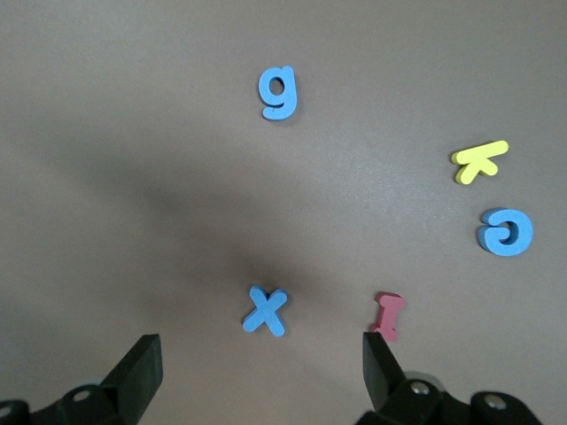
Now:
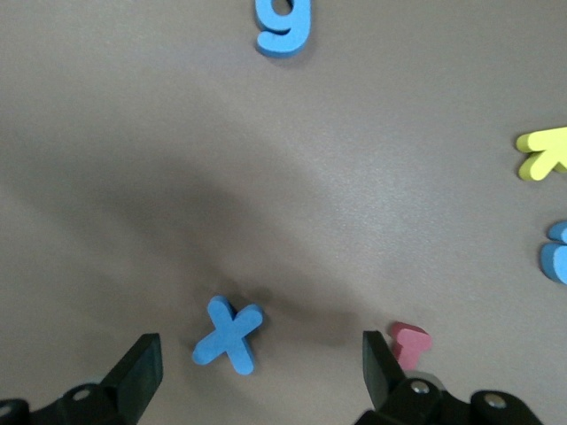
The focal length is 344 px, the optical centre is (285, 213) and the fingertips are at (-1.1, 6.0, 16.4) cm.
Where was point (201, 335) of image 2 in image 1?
[247, 312]
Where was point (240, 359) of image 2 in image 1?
[275, 326]
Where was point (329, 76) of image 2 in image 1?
[314, 128]
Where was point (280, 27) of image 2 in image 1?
[277, 103]
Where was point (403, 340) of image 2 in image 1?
[385, 303]
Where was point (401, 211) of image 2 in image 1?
[375, 214]
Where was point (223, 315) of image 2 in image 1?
[260, 298]
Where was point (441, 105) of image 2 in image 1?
[394, 139]
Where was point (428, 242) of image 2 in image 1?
[396, 234]
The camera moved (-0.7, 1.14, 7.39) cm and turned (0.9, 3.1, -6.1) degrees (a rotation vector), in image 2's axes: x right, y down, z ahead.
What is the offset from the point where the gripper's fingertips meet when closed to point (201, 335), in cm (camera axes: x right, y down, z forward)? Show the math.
Same point in image 1: (247, 312)
Lens distortion: small
Corrected for the turn = (247, 312) rotated by (-0.9, -3.1, 6.1) degrees = (217, 313)
Disparity in y = 313 - 335 = -22 px
Pixels from centre = 313 - 213 = 100 px
Depth = (focal length × move down - pixels from centre × move ahead) / disparity = (344 × 1.14 - 100 × 7.39) / (-22) = (392.16 - 739) / (-22) = -346.84 / (-22) = 15.8 cm
Right of the camera = (x - centre x) × depth / focal length = (201 - 285) × 15.8 / 344 = -3.9 cm
Down from the camera = (y - centre y) × depth / focal length = (335 - 213) × 15.8 / 344 = 5.6 cm
Offset = (right, down, depth) - fingertips = (-3.9, 5.6, 15.8) - (-1.1, 6.0, 16.4) = (-2.8, -0.4, -0.6) cm
Between the fingers? maybe
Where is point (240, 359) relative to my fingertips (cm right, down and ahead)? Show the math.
Same point in image 1: (275, 326)
Lens distortion: small
Corrected for the turn = (275, 326) rotated by (-0.9, -3.1, 6.1) degrees = (244, 330)
Disparity in y = 330 - 359 = -29 px
Pixels from centre = 330 - 213 = 117 px
Depth = (focal length × move down - pixels from centre × move ahead) / disparity = (344 × 1.14 - 117 × 7.39) / (-29) = (392.16 - 864.63) / (-29) = -472.47 / (-29) = 16.3 cm
Right of the camera = (x - centre x) × depth / focal length = (240 - 285) × 16.3 / 344 = -2.1 cm
Down from the camera = (y - centre y) × depth / focal length = (359 - 213) × 16.3 / 344 = 6.9 cm
Offset = (right, down, depth) - fingertips = (-2.1, 6.9, 16.3) - (-1.1, 6.0, 16.4) = (-1.0, 0.9, -0.1) cm
Between the fingers? yes
